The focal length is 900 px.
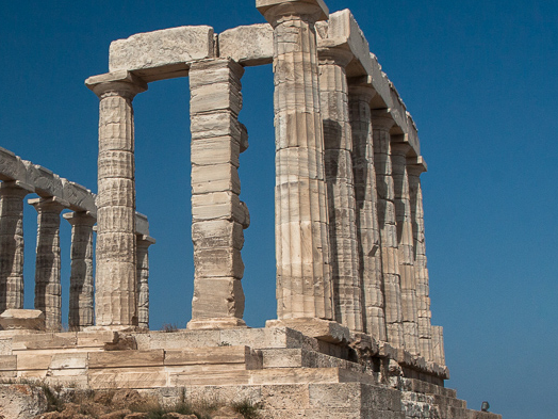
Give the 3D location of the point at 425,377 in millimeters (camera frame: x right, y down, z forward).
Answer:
(3912, 4555, 24985)

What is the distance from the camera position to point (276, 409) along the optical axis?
11.6 meters

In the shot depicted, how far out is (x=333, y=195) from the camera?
70.2ft

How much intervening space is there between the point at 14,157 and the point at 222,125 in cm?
979

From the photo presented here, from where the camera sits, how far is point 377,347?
19.4 metres

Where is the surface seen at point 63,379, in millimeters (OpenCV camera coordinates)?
(-3536, 2787, 14485)

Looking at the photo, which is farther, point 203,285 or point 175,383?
point 203,285

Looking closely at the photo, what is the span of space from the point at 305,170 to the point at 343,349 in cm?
360

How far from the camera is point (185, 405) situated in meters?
11.7

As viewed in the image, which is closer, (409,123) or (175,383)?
(175,383)

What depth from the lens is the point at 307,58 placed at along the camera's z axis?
718 inches

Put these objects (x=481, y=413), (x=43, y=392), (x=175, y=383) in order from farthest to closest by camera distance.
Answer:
(x=481, y=413) → (x=175, y=383) → (x=43, y=392)

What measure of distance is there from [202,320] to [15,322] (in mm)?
4370

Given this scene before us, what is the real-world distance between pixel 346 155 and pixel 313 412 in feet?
34.7

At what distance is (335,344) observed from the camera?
17565 mm

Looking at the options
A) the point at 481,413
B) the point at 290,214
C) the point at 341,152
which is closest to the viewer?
the point at 290,214

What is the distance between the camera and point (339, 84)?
2069 centimetres

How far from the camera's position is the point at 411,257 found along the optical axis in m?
26.9

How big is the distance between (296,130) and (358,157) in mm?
5065

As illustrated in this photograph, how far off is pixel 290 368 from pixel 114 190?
23.6 feet

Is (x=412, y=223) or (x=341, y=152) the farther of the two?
(x=412, y=223)

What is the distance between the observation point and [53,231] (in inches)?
1124

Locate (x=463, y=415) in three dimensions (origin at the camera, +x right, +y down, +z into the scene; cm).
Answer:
(416, 468, 2110)
